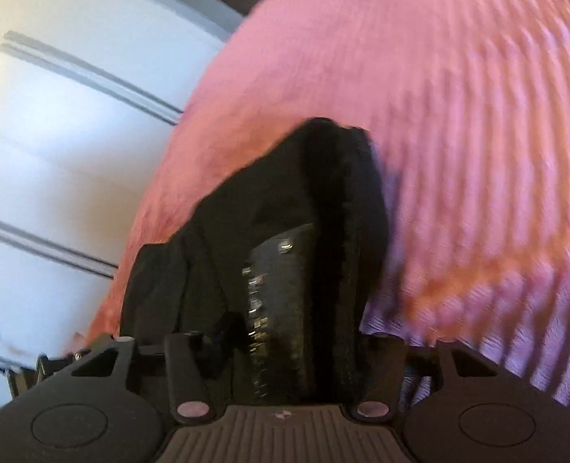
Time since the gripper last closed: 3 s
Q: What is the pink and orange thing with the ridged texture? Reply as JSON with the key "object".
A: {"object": "ribbed fabric cover"}
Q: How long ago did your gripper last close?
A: 3 s ago
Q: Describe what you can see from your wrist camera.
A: A crumpled dark garment with a row of metal snaps or studs lies on a ribbed pink and orange fabric surface. Whitish panels with dark lines between them are at the upper left, and the dark parts of my gripper show along the bottom edge.
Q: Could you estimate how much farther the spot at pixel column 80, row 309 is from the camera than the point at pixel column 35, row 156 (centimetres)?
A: approximately 28.6 centimeters
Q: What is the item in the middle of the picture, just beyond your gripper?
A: A dark piece of clothing
